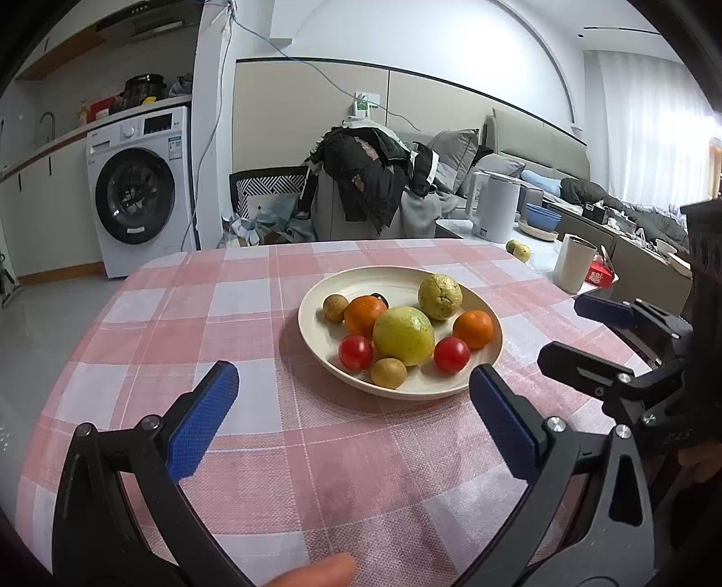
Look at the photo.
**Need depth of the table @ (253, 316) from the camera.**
I'd estimate 34.1 cm.

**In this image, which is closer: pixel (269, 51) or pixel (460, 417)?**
Pixel (460, 417) sits closer.

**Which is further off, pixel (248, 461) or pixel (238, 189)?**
The more distant is pixel (238, 189).

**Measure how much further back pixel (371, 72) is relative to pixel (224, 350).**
About 165.2 cm further away.

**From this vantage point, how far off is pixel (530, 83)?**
Around 215.5 cm.

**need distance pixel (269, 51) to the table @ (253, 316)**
Somewhere around 245.1 cm.

